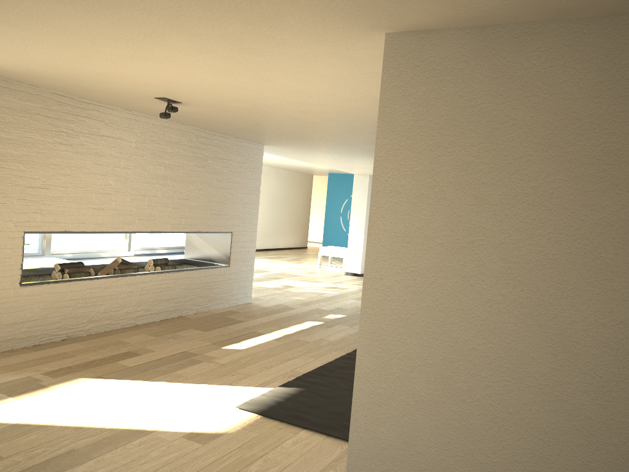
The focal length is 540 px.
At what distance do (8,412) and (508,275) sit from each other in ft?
8.77

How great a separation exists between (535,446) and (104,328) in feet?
12.8

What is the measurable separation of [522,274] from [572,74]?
0.70m

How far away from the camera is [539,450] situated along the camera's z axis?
188 cm

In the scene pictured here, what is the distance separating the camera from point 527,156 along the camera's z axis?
1904 millimetres

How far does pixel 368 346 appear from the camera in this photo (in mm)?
2177

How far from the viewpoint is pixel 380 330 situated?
2154 millimetres

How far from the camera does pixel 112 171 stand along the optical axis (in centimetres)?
468

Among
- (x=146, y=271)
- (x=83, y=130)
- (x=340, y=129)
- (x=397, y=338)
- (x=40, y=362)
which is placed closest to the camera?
(x=397, y=338)

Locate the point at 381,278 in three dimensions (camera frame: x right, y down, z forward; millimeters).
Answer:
(266, 196, 2153)

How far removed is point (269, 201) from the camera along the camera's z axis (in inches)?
562

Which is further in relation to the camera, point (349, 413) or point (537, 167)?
point (349, 413)

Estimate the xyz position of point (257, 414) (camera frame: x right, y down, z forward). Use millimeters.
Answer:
(-338, 1092, 3208)

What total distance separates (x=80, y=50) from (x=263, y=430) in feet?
7.38

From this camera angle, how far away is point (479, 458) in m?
1.97

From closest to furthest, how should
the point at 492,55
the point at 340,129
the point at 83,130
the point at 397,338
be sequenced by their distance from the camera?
the point at 492,55
the point at 397,338
the point at 83,130
the point at 340,129

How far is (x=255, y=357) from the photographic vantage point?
437 centimetres

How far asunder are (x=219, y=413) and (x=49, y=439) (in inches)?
35.5

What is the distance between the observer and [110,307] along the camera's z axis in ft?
15.8

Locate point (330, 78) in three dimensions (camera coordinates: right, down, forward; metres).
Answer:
(0.09, -0.82, 2.99)

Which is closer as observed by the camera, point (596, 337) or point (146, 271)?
point (596, 337)

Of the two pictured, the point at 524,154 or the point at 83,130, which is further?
the point at 83,130

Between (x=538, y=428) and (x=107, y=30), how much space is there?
7.83 feet
